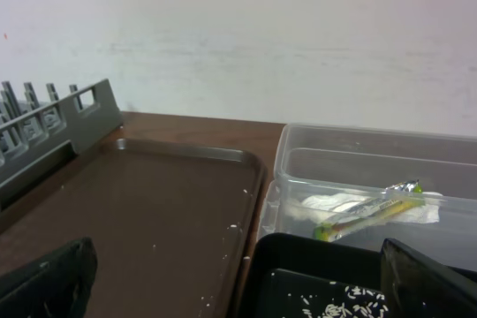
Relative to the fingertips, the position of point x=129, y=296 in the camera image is lower.
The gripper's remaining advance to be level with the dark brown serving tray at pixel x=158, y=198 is 26.1cm.
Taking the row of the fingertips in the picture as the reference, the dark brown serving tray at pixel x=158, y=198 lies above it.
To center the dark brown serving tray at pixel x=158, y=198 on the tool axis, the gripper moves 10.4cm to the left and 14.2cm down.
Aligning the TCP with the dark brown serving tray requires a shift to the left.
